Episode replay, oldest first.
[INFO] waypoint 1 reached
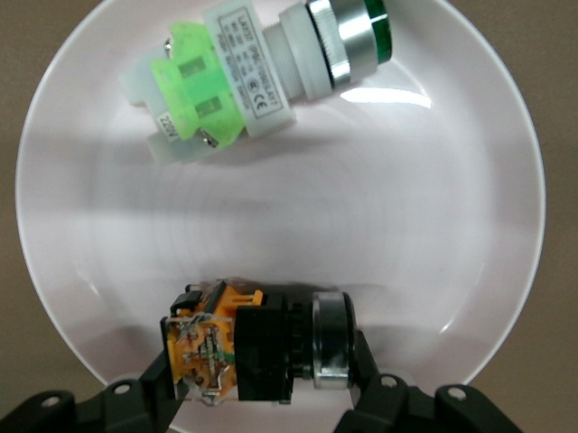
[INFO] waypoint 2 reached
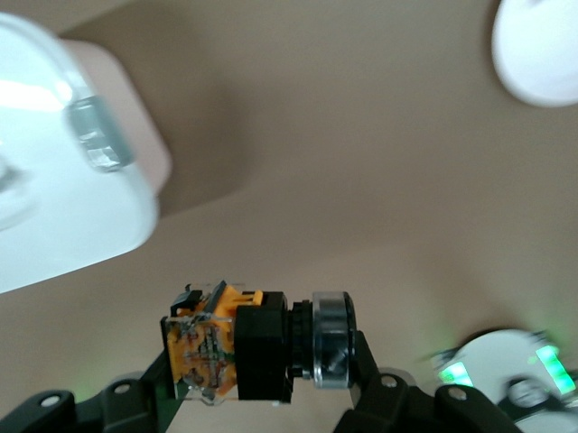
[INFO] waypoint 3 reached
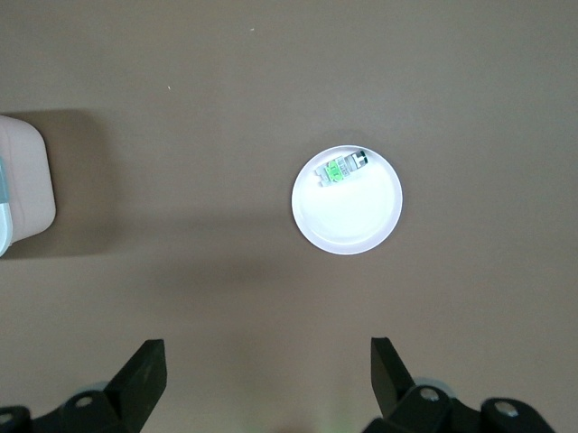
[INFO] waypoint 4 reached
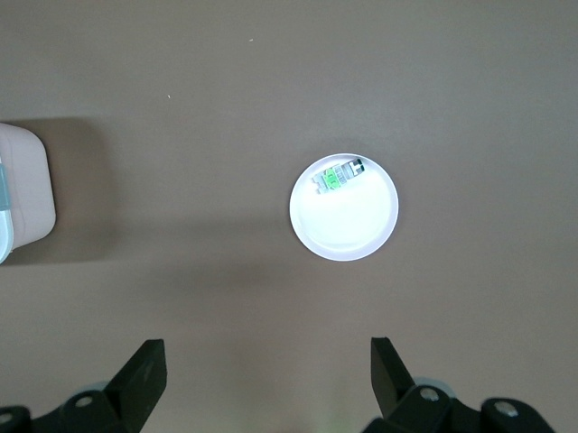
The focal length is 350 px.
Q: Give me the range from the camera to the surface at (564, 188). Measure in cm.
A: 59.3 cm.
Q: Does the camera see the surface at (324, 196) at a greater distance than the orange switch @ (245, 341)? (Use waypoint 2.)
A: Yes.
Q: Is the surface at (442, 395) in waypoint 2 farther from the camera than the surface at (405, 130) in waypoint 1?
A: No.
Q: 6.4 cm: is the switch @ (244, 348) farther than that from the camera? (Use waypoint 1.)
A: Yes.
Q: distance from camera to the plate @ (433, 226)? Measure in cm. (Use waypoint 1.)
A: 13.3 cm.
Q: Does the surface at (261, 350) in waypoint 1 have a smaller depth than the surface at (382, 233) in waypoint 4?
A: Yes.
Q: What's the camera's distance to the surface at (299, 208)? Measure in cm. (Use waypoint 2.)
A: 51.7 cm.
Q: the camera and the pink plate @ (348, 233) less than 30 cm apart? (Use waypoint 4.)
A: No.
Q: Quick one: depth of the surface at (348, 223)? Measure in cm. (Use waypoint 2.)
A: 52.5 cm.
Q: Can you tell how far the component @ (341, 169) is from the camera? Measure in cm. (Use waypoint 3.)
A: 56.4 cm.
